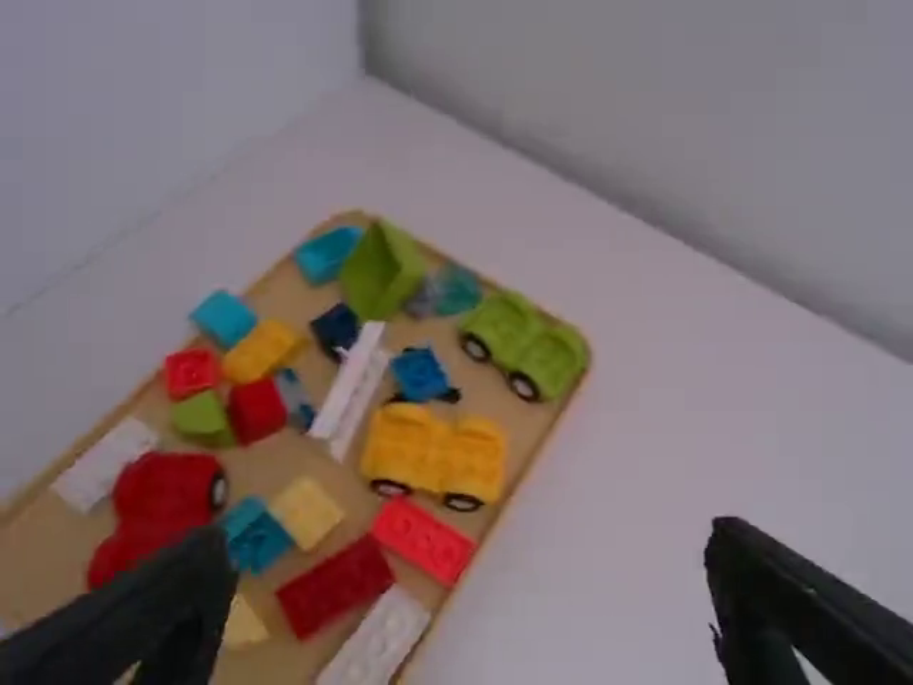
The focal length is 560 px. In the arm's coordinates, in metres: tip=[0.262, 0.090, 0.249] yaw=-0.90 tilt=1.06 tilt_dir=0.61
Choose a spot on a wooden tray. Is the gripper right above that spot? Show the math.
Wooden tray: at (293, 461)
Spot straight below the gripper: (421, 677)
Error right in the picture ~ -0.096 m
Error up in the picture ~ 0.131 m
Picture right, in the arm's axes = (cos(yaw), sin(yaw)) = (cos(-0.90), sin(-0.90)) = (0.622, -0.783)
Picture up, in the arm's axes = (-sin(yaw), cos(yaw)) = (0.783, 0.622)
Move = error right * picture right + error up * picture up = -0.096 * (0.622, -0.783) + 0.131 * (0.783, 0.622) = (0.043, 0.157) m
Goal = tip + move = (0.262, 0.090) + (0.043, 0.157) = (0.305, 0.247) m
Distance to move = sqrt(0.043**2 + 0.157**2) = 0.163 m
Lined up (within 0.02 m)? 0.163 >= 0.02, so no
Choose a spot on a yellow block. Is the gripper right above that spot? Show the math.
Yellow block: at (263, 350)
Spot straight below the gripper: (421, 677)
Error right in the picture ~ -0.127 m
Error up in the picture ~ 0.208 m
Picture right, in the arm's axes = (cos(yaw), sin(yaw)) = (cos(-0.90), sin(-0.90)) = (0.622, -0.783)
Picture up, in the arm's axes = (-sin(yaw), cos(yaw)) = (0.783, 0.622)
Move = error right * picture right + error up * picture up = -0.127 * (0.622, -0.783) + 0.208 * (0.783, 0.622) = (0.084, 0.229) m
Goal = tip + move = (0.262, 0.090) + (0.084, 0.229) = (0.346, 0.319) m
Distance to move = sqrt(0.084**2 + 0.229**2) = 0.244 m
Lined up (within 0.02 m)? 0.244 >= 0.02, so no
